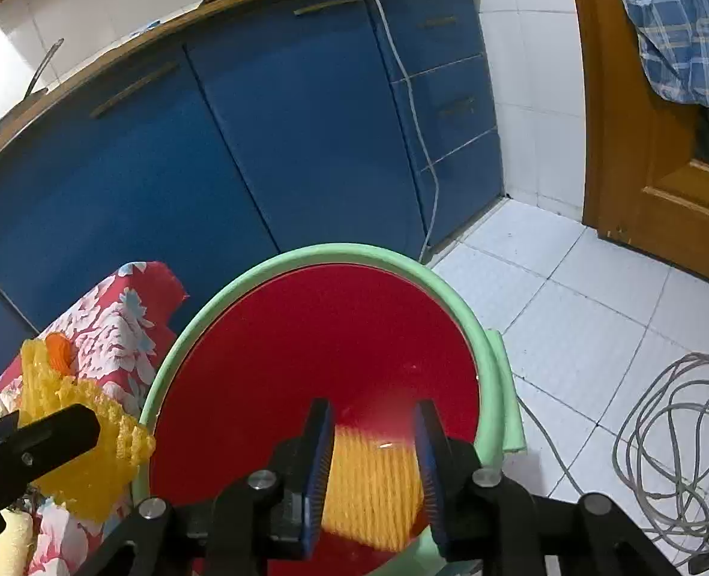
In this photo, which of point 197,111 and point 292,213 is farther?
point 292,213

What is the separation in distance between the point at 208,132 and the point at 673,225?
105.6 cm

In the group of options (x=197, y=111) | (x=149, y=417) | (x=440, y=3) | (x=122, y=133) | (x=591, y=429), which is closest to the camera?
(x=149, y=417)

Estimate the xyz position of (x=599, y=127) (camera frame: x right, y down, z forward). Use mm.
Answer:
(589, -409, 696)

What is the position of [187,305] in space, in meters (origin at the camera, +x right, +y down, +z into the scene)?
(-0.311, 0.027, 0.635)

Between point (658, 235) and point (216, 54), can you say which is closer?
point (216, 54)

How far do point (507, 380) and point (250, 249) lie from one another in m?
0.59

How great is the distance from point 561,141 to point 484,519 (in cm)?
109.6

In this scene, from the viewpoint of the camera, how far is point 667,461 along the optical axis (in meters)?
0.44

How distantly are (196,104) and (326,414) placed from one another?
1.912 ft

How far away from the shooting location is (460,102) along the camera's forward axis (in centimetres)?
86.7

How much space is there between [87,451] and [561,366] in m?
0.81

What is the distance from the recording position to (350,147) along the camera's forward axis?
0.73 meters

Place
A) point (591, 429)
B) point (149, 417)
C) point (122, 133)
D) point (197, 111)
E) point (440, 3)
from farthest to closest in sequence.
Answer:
point (440, 3) > point (591, 429) > point (197, 111) > point (122, 133) > point (149, 417)

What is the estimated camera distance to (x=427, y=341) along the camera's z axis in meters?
0.25

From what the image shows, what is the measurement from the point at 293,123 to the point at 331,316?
47.9 centimetres

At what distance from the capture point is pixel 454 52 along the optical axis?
78.5 cm

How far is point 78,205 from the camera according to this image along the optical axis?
44.7cm

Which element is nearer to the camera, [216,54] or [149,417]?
[149,417]

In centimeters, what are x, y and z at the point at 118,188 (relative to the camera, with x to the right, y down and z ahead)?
(-37.3, -16.3, 48.3)

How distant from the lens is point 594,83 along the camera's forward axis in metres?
0.63

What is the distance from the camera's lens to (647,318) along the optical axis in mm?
679

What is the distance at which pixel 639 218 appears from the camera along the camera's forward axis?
2.444 feet
